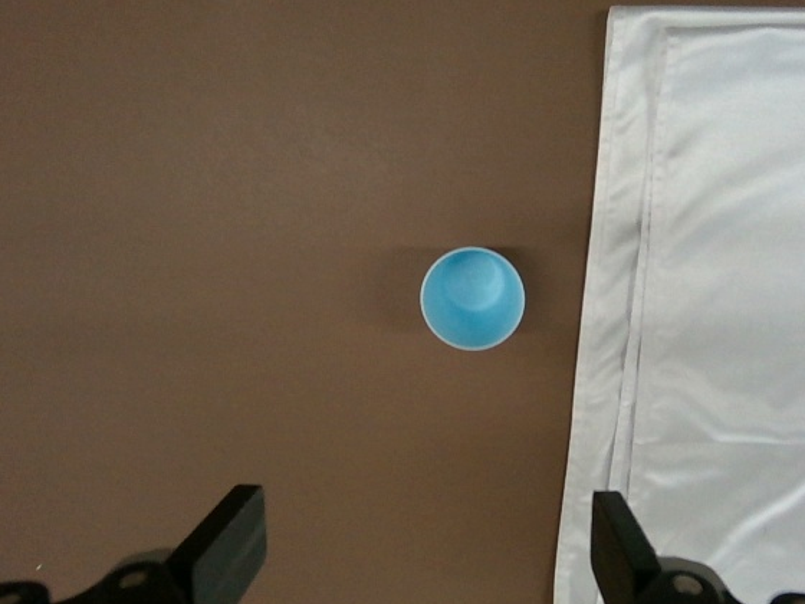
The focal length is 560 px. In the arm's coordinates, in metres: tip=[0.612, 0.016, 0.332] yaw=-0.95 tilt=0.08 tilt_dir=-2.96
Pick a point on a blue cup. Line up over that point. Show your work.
Blue cup: pixel (472, 296)
Going straight down, the gripper lands at: (465, 317)
Offset right in the image ≈ 0.005 m
Offset up in the image ≈ 0.016 m
Image right, in the arm's axes = (cos(yaw), sin(yaw)) = (cos(-0.95), sin(-0.95)) = (0.582, -0.813)
Image up, in the arm's axes = (-sin(yaw), cos(yaw)) = (0.813, 0.582)
Move = offset right · image right + offset up · image up = 0.005 · (0.582, -0.813) + 0.016 · (0.813, 0.582) = (0.016, 0.005) m
Goal = tip + move = (0.612, 0.016) + (0.016, 0.005) = (0.628, 0.021) m
Distance to move = √(0.016² + 0.005²) = 0.017 m
Lined up to begin with (within 0.02 m)? 0.017 < 0.02, so yes
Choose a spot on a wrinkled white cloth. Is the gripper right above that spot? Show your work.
Wrinkled white cloth: pixel (776, 314)
Going straight down, the gripper lands at: (465, 317)
Offset right in the image ≈ 0.274 m
Offset up in the image ≈ -0.005 m
Image right, in the arm's axes = (cos(yaw), sin(yaw)) = (cos(-0.95), sin(-0.95)) = (0.582, -0.813)
Image up, in the arm's axes = (-sin(yaw), cos(yaw)) = (0.813, 0.582)
Move = offset right · image right + offset up · image up = 0.274 · (0.582, -0.813) + (-0.005) · (0.813, 0.582) = (0.155, -0.226) m
Goal = tip + move = (0.612, 0.016) + (0.155, -0.226) = (0.767, -0.210) m
Distance to move = √(0.155² + (-0.226)²) = 0.274 m
Lined up (within 0.02 m)? 0.274 ≥ 0.02, so no
